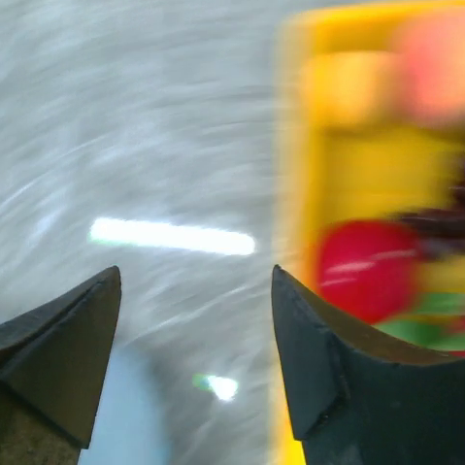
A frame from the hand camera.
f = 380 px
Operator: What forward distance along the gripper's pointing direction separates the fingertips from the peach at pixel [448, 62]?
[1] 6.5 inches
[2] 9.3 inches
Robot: 1
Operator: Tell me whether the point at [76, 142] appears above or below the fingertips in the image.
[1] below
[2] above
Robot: 2
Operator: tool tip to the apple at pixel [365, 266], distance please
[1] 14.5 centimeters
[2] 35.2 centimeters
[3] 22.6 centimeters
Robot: 1
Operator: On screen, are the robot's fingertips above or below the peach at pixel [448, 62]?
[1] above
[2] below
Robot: 2
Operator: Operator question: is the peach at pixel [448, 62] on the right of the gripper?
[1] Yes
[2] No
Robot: 1
